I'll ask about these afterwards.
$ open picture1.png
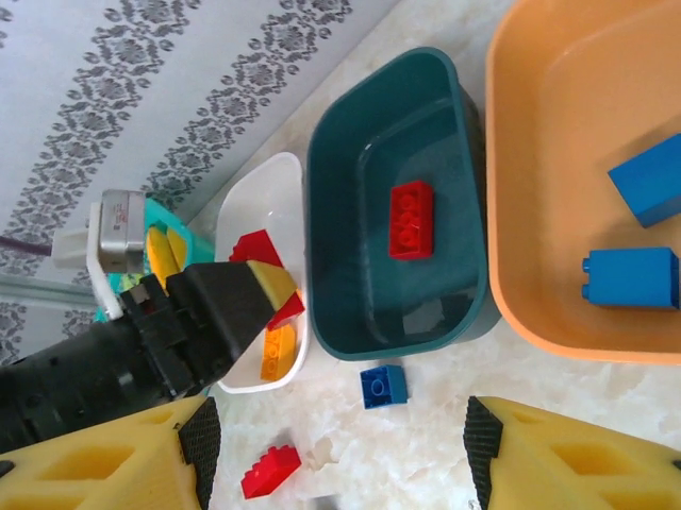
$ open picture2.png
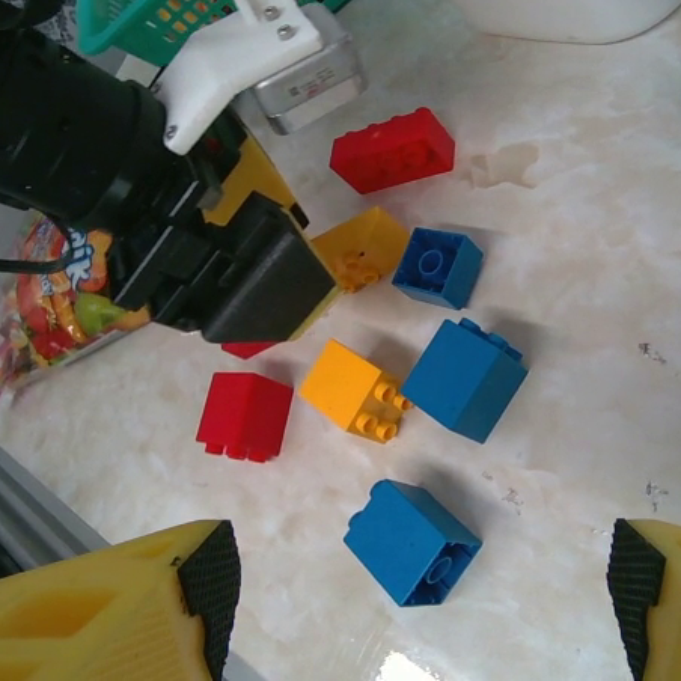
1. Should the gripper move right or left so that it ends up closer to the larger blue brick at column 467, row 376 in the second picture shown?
Right
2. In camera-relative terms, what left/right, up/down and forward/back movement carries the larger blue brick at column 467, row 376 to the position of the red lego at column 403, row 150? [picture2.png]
2.9 cm left / 11.4 cm up / 7.6 cm forward
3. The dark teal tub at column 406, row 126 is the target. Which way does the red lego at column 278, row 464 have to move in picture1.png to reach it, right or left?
Right
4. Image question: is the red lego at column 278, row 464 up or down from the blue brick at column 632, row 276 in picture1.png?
Down
